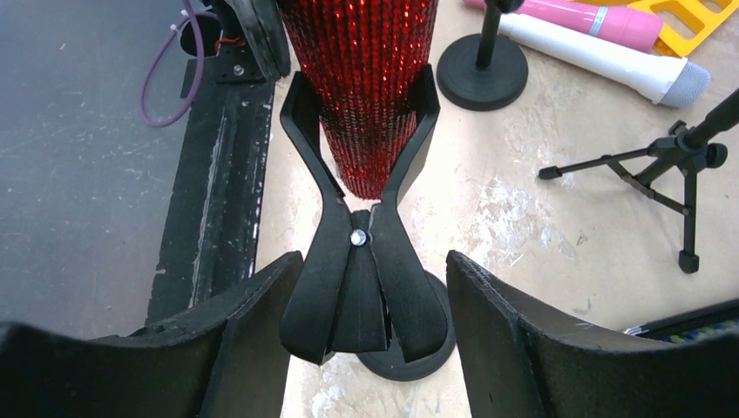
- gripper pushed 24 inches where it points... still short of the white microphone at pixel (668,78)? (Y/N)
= N.
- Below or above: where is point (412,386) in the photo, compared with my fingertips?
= Below.
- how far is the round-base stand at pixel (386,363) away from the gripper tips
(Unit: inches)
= 9.2
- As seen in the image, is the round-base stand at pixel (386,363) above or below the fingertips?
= Below.
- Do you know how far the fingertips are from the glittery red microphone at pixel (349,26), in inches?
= 3.7
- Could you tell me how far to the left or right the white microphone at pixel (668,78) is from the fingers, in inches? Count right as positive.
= 12.2
